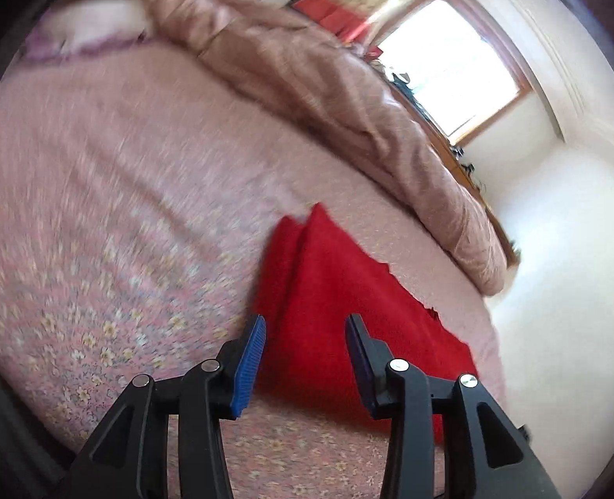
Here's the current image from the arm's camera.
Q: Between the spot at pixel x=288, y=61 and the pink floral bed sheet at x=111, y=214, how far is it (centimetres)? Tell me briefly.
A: Looks like 46.8 centimeters.
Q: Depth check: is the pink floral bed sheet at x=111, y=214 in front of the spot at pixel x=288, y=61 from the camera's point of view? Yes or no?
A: yes
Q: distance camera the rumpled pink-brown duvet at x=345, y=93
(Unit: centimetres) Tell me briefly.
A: 43.8 centimeters or so.
